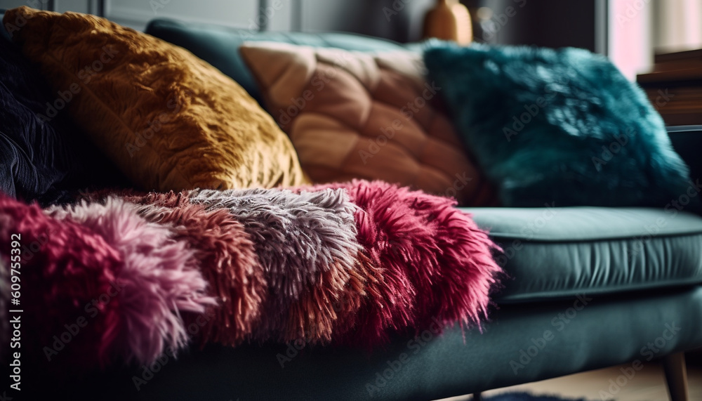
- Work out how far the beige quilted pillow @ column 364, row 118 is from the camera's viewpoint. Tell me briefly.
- Approximately 1.42 metres.
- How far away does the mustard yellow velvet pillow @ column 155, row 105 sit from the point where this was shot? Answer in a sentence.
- It's 1.11 metres away.
